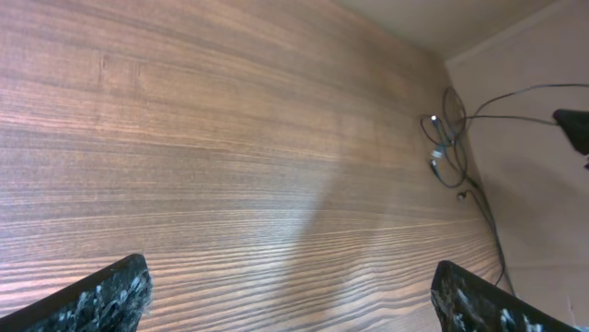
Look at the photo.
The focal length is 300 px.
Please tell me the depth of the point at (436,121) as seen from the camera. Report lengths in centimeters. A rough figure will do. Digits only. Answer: 81
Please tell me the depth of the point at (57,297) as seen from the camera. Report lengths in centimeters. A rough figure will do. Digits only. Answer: 6
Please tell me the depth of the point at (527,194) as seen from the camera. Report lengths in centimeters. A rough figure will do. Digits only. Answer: 80
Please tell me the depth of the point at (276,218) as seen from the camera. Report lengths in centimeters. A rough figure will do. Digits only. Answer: 41
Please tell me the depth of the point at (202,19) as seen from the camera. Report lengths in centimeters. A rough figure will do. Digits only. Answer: 43
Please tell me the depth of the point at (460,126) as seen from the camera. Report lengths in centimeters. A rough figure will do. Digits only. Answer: 90
